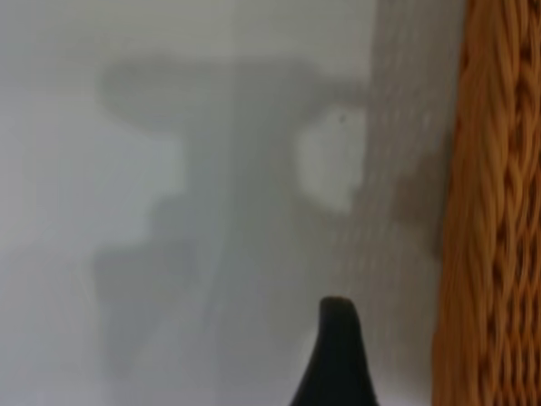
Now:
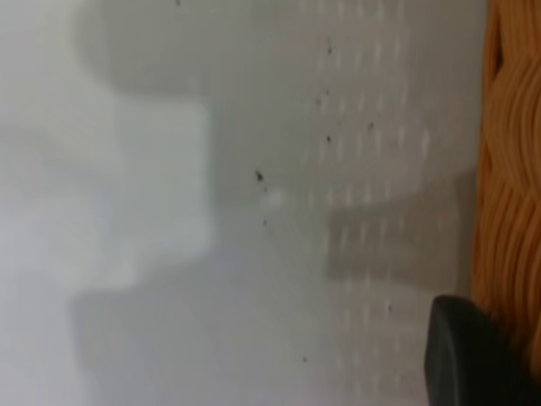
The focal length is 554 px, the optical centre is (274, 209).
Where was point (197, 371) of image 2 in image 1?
[275, 258]
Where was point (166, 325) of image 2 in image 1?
[259, 223]
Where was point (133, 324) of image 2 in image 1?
[238, 220]
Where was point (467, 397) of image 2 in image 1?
on the gripper
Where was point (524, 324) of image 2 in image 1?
on the gripper
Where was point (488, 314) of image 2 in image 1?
on the gripper
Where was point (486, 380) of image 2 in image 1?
on the gripper
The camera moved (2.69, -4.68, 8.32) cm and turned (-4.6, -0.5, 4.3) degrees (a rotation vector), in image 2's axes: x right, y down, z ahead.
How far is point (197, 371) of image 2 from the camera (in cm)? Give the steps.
Match in image 1: (275, 258)
Lens distortion: small
With the camera's turn undone = (275, 258) rotated by (4.6, 0.5, -4.3) degrees = (282, 213)
Disparity in y = 213 - 371 = -158 px
Pixels from centre = 213 - 209 = 4 px
Depth = (focal length * move down - pixels from centre * move ahead) / disparity = (554 * (-4.68) - 4 * 8.32) / (-158) = (-2592.72 - 33.28) / (-158) = -2626 / (-158) = 16.6 cm
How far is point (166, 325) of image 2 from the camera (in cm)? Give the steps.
Match in image 1: (259, 223)
Lens distortion: small
With the camera's turn undone = (259, 223) rotated by (4.6, 0.5, -4.3) degrees = (263, 179)
Disparity in y = 179 - 325 = -146 px
Pixels from centre = 179 - 209 = -30 px
Depth = (focal length * move down - pixels from centre * move ahead) / disparity = (554 * (-4.68) - (-30) * 8.32) / (-146) = (-2592.72 - (-249.6)) / (-146) = -2343.12 / (-146) = 16.0 cm
